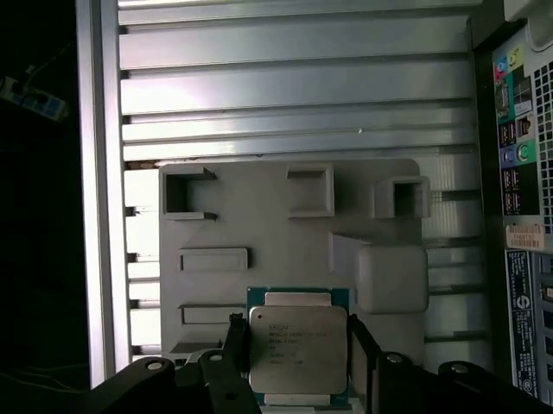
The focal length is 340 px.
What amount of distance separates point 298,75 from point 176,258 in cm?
18.3

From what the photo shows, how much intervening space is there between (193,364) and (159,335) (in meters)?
0.198

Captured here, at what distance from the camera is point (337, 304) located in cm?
15.6

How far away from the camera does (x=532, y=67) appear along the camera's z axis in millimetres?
230

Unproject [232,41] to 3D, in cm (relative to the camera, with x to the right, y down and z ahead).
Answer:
(-3.7, -14.8, 29.2)

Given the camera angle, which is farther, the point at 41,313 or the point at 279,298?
the point at 41,313

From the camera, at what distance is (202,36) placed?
293mm

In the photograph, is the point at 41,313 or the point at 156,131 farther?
the point at 41,313

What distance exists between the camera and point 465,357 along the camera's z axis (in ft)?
0.930

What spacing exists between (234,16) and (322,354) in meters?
0.278

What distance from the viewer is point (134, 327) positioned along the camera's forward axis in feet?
0.951

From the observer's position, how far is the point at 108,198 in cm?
29.2

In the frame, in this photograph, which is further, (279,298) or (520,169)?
(520,169)

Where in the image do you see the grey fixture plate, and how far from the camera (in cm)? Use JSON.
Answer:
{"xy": [285, 234], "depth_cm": 28.2}

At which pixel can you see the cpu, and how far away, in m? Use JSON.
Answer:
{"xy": [298, 349], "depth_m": 0.147}

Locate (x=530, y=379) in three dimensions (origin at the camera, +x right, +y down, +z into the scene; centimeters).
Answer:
(19.9, 12.9, 26.5)

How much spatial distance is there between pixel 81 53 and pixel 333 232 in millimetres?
265

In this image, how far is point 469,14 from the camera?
0.286 meters

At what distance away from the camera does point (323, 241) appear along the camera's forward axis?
28.1cm
